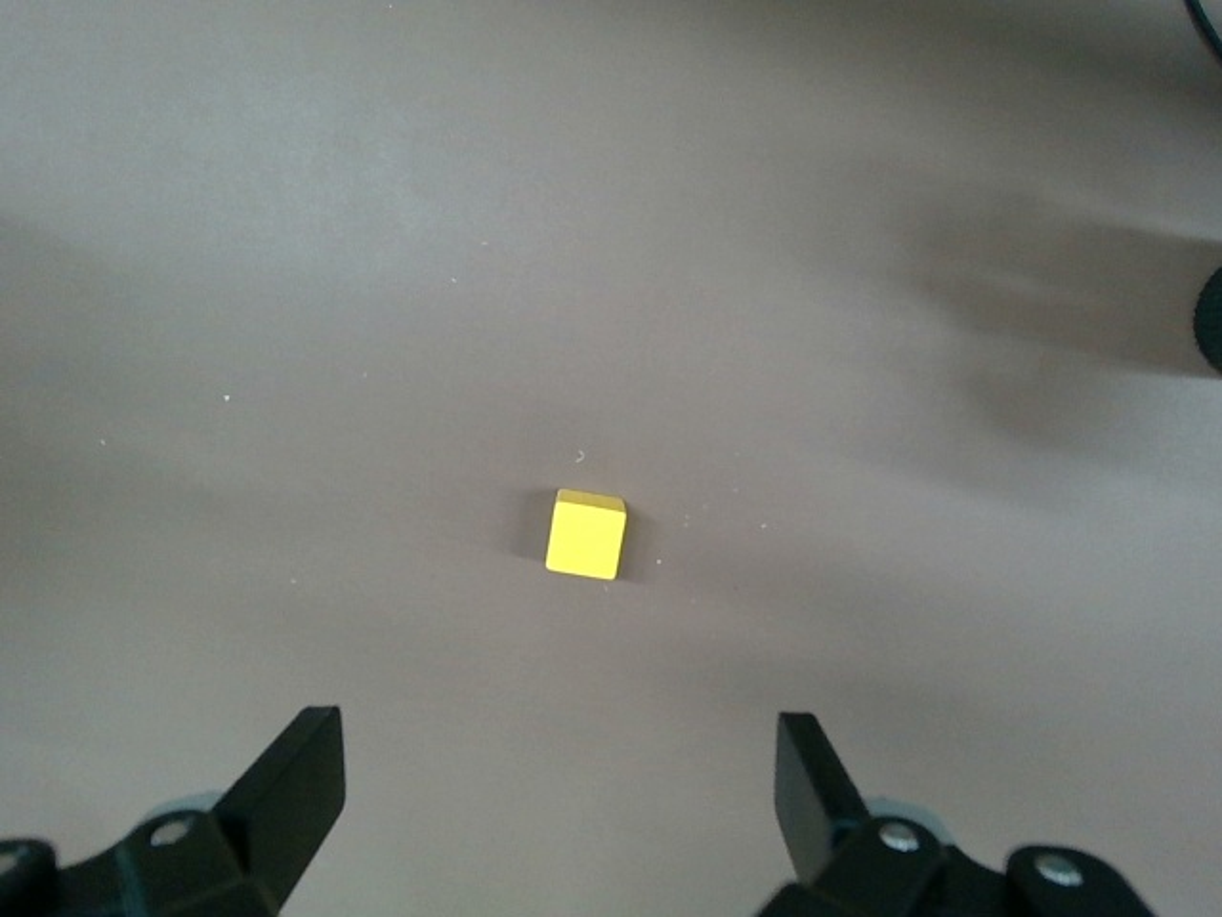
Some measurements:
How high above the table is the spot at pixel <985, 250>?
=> The spot at pixel <985, 250> is 0.0 in above the table.
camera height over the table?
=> The lens's height over the table is 21.6 in.
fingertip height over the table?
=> The tool tip's height over the table is 15.6 in.
